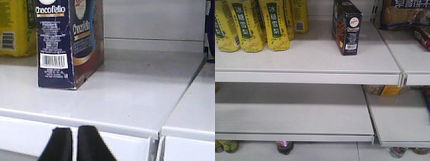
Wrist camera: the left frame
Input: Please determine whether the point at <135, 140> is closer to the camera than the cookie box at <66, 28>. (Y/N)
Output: Y
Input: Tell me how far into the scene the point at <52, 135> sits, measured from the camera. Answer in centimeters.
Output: 11.4
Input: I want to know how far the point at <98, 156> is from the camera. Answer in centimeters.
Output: 9.9
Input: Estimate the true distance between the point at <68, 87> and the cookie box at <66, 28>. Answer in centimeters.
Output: 6.2
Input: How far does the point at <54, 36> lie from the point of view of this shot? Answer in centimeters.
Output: 35.9
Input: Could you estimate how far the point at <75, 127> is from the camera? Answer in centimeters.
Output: 28.7
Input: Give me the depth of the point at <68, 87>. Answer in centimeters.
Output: 37.4
